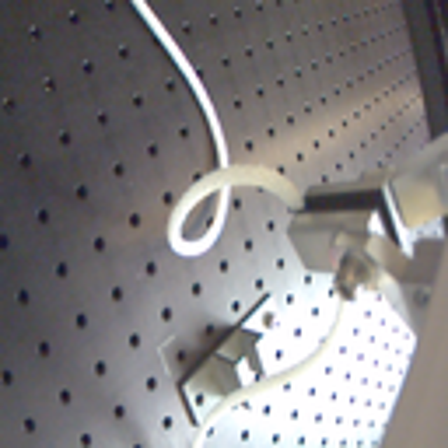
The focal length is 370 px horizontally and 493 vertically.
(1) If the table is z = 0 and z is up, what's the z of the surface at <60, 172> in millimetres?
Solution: 0
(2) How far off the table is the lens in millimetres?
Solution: 205
